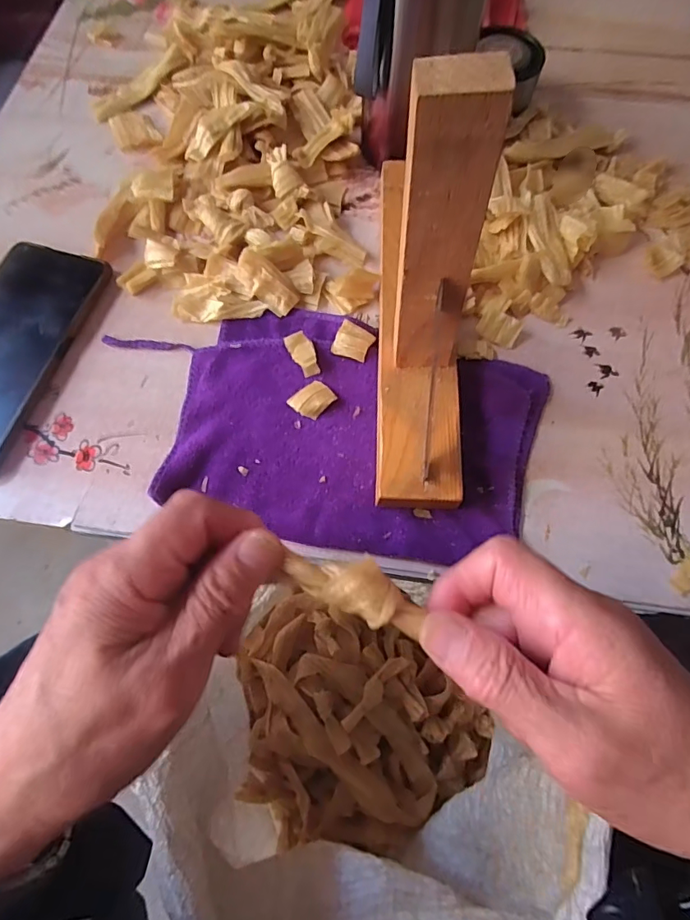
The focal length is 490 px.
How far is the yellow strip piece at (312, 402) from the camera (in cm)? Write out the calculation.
Edge pixels: (297, 413), (327, 385)
Actual size ≈ 2.5 cm
Size in pixels = sqrt((327 - 297)^2 + (413 - 385)^2) = 41 px
Distance from the camera = focal length * actual size / size in pixels = 490 * 2.5 / 41 = 29.9 cm
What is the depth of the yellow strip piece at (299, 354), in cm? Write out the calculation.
Edge pixels: (292, 333), (316, 376)
Actual size ≈ 3.1 cm
Size in pixels = sqrt((316 - 292)^2 + (376 - 333)^2) = 49 px
Distance from the camera = focal length * actual size / size in pixels = 490 * 3.1 / 49 = 31.0 cm
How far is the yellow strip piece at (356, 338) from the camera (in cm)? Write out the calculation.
Edge pixels: (355, 322), (338, 356)
Actual size ≈ 2.4 cm
Size in pixels = sqrt((355 - 338)^2 + (356 - 322)^2) = 38 px
Distance from the camera = focal length * actual size / size in pixels = 490 * 2.4 / 38 = 30.9 cm
